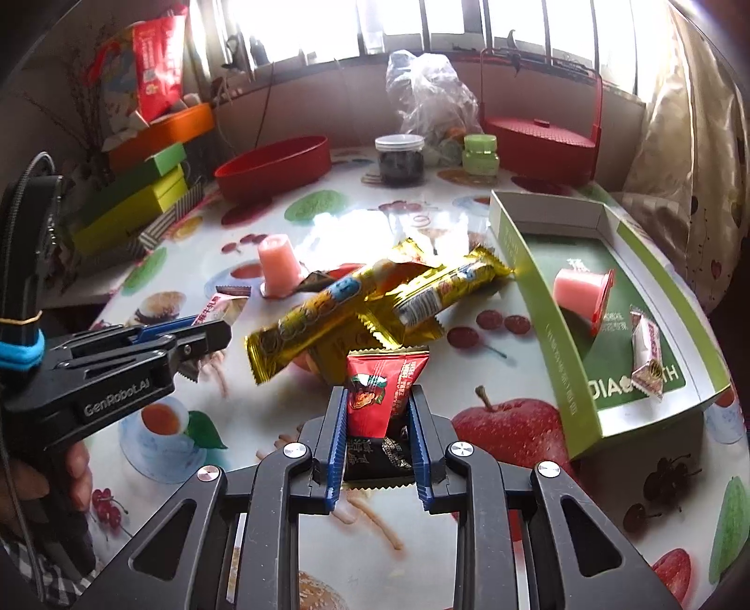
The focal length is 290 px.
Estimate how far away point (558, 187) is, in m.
0.342
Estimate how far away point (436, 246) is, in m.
0.254
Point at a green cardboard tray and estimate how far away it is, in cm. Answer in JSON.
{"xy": [545, 233], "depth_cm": 24.9}
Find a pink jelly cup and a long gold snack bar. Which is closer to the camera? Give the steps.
Pink jelly cup: at (282, 270), depth ~ 22.2 cm
Long gold snack bar: at (272, 348), depth ~ 16.2 cm
Compare the depths: 16.2 < 22.2
Closer to the camera: long gold snack bar
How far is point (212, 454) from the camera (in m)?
0.144
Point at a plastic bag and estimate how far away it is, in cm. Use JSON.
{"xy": [433, 104], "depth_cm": 36.3}
